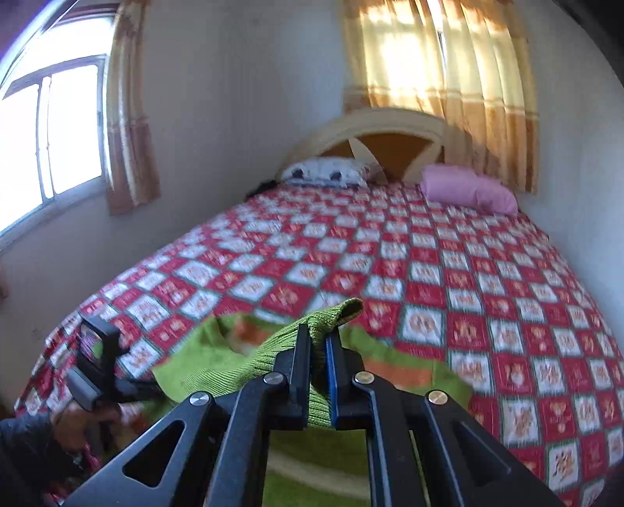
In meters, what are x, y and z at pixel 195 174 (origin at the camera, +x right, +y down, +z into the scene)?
(-0.931, -0.739, 1.612)

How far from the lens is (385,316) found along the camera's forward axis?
43.0 centimetres

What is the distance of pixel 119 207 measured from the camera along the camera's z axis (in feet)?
3.589

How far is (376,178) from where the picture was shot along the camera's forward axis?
1.507 meters

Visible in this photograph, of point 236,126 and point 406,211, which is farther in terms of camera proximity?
point 236,126

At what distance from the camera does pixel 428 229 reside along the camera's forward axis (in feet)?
2.571

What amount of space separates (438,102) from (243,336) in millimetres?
1749

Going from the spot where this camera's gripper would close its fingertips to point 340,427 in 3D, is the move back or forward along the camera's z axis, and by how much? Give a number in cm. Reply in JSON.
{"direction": "back", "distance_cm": 6.6}

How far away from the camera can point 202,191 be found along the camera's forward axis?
1.719 meters

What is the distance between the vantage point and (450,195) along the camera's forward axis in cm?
101.5

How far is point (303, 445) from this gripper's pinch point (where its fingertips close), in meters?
0.190

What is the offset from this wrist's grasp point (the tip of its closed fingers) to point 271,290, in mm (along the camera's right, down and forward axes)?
(-95, 12, 390)

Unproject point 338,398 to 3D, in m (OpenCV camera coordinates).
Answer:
(0.008, 0.042, 0.070)

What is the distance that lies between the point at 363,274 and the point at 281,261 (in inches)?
8.62

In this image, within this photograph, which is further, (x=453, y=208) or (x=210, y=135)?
(x=210, y=135)

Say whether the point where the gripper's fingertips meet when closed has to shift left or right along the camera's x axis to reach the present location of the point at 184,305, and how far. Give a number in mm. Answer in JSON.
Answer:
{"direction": "left", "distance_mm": 303}

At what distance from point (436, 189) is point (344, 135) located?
85.6 cm

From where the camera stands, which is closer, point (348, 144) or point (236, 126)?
point (348, 144)

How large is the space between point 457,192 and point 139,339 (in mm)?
1347

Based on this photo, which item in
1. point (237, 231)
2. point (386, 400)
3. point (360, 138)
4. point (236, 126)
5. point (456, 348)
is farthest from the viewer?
point (236, 126)

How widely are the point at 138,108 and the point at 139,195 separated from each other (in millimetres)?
603

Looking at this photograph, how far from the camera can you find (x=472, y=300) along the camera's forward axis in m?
0.435

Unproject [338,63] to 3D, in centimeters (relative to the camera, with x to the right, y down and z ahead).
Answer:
(18.2, -154.3, 130.2)

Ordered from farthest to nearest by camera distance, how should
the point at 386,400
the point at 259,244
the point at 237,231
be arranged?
the point at 237,231 → the point at 259,244 → the point at 386,400

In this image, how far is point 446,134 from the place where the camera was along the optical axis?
4.023 feet

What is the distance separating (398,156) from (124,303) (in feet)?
5.577

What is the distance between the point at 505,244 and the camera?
66.3 cm
